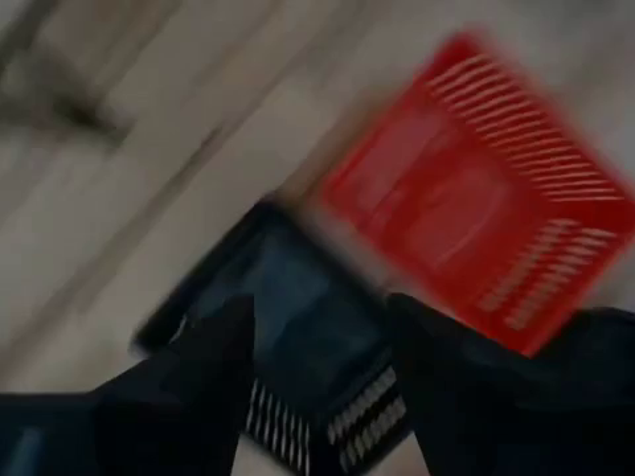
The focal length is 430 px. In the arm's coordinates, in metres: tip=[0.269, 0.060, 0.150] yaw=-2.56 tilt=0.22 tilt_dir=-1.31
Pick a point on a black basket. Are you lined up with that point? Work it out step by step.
Black basket: at (328, 423)
Where the gripper would land: (287, 234)
Offset right in the image ≈ 0.029 m
Offset up in the image ≈ -0.135 m
Image right, in the arm's axes = (cos(yaw), sin(yaw)) = (cos(-2.56), sin(-2.56)) = (-0.836, -0.549)
Image up, in the arm's axes = (-sin(yaw), cos(yaw)) = (0.549, -0.836)
Move = offset right · image right + offset up · image up = 0.029 · (-0.836, -0.549) + (-0.135) · (0.549, -0.836) = (-0.098, 0.097) m
New position = tip + move = (0.269, 0.060) + (-0.098, 0.097) = (0.171, 0.157) m
Distance to move = √((-0.098)² + 0.097²) = 0.138 m
Lined up (within 0.02 m)? 0.138 ≥ 0.02, so no
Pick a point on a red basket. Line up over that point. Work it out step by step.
Red basket: at (472, 189)
Where the gripper would land: (287, 234)
Offset right in the image ≈ 0.123 m
Offset up in the image ≈ 0.028 m
Image right, in the arm's axes = (cos(yaw), sin(yaw)) = (cos(-2.56), sin(-2.56)) = (-0.836, -0.549)
Image up, in the arm's axes = (-sin(yaw), cos(yaw)) = (0.549, -0.836)
Move = offset right · image right + offset up · image up = 0.123 · (-0.836, -0.549) + 0.028 · (0.549, -0.836) = (-0.087, -0.091) m
New position = tip + move = (0.269, 0.060) + (-0.087, -0.091) = (0.182, -0.031) m
Distance to move = √((-0.087)² + (-0.091)²) = 0.126 m
Lined up to begin with (within 0.02 m)? 0.126 ≥ 0.02, so no
